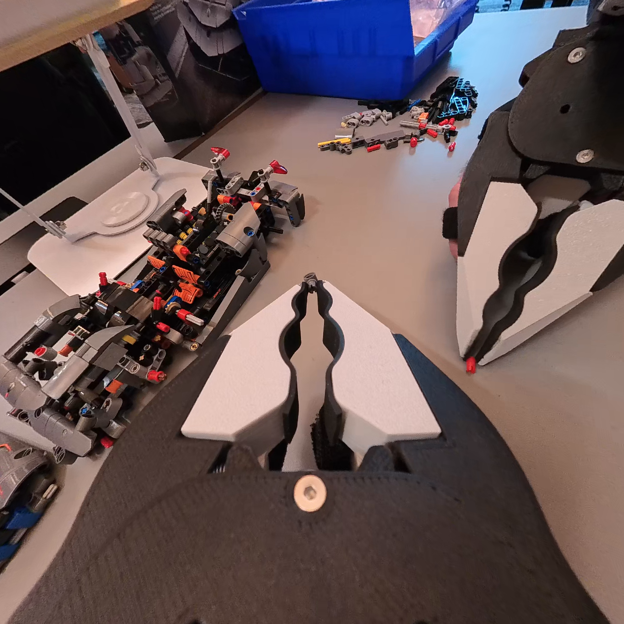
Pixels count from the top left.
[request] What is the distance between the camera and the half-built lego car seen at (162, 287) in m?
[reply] 0.201 meters
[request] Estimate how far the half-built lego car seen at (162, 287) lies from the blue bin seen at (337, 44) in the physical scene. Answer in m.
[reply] 0.391 meters
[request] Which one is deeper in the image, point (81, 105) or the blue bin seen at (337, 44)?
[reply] Point (81, 105)
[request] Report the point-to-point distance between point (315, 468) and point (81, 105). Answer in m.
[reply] 1.013 meters
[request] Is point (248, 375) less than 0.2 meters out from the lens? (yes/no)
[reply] Yes
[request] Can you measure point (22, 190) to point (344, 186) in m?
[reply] 1.004 meters
